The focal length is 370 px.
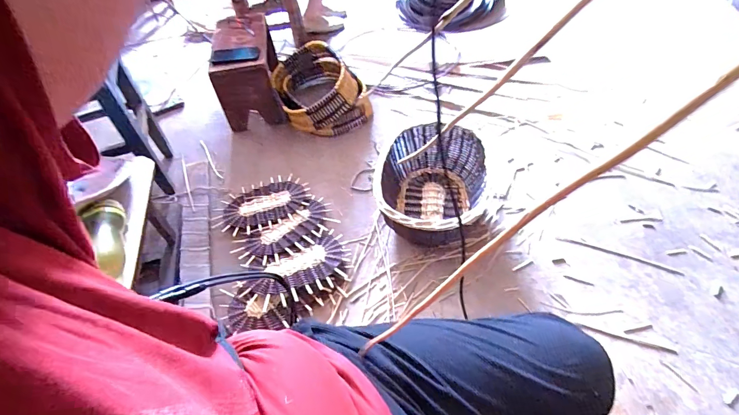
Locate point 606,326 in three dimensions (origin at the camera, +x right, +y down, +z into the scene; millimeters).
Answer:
(569, 288, 897)

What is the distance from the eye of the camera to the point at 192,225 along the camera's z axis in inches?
45.38

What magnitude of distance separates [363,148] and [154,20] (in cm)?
160.9

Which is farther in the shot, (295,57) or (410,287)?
(295,57)

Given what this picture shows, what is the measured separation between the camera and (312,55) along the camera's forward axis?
1521 mm

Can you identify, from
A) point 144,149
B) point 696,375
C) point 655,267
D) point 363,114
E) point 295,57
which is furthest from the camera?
point 295,57

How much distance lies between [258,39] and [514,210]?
110.3cm

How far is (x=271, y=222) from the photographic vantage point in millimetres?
1123

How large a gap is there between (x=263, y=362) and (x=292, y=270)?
27.51 inches

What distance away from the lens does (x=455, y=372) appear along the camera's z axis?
393 millimetres

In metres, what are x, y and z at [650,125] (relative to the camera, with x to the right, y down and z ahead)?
(1.025, -0.299, 1.358)

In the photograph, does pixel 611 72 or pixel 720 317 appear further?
pixel 611 72

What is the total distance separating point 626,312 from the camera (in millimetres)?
916

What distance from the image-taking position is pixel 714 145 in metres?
1.252

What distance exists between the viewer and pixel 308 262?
100.4cm

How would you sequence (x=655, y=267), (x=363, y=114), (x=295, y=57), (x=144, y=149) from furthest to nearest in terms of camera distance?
1. (x=295, y=57)
2. (x=363, y=114)
3. (x=144, y=149)
4. (x=655, y=267)

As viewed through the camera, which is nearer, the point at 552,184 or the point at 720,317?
the point at 720,317

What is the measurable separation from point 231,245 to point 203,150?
55.7 centimetres

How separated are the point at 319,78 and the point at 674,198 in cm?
134.9

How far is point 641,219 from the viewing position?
3.562ft

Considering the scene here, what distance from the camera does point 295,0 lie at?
174.2 cm

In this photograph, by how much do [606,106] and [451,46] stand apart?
0.703m

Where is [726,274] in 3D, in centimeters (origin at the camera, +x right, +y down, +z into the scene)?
(93.0, 17.5, 96.9)
